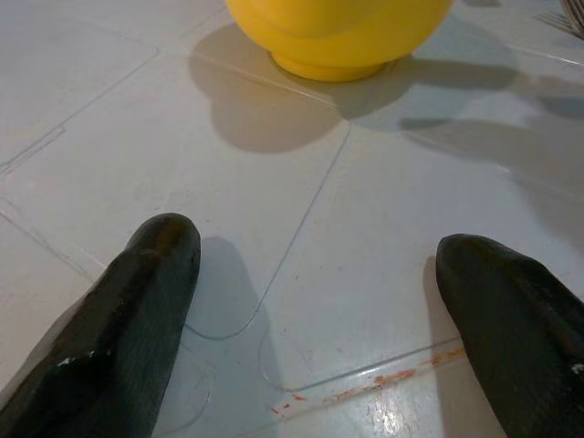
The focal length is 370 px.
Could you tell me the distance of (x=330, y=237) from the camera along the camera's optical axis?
0.117 m

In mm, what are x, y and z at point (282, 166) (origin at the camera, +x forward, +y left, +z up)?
(137, 5, 19)

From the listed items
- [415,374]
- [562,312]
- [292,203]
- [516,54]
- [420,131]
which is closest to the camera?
[562,312]

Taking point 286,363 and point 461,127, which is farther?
point 461,127

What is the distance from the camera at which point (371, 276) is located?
0.108 m

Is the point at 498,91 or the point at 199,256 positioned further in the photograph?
the point at 498,91

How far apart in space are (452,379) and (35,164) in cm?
15.7

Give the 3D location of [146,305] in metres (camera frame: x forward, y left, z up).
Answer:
(0.067, 0.027, -0.016)

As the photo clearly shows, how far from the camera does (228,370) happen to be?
0.300 feet

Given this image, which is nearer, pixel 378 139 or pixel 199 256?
pixel 199 256

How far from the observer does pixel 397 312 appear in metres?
0.101

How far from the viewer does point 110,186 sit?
0.433 feet

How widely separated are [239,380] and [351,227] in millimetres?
56

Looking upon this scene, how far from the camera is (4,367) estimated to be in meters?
0.092

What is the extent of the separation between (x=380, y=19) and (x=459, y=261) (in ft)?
0.297

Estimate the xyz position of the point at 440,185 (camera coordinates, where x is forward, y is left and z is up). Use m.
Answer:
(0.129, -0.050, 0.012)

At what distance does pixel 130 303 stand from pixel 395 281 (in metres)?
0.071

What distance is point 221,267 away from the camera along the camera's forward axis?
0.110m

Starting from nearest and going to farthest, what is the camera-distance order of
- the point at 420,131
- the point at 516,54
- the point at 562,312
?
the point at 562,312 → the point at 420,131 → the point at 516,54

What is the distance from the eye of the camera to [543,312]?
6.3cm

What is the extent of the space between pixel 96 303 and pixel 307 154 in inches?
3.71

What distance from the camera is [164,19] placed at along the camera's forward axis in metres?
0.210

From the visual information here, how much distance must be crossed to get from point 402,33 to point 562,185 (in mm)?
79
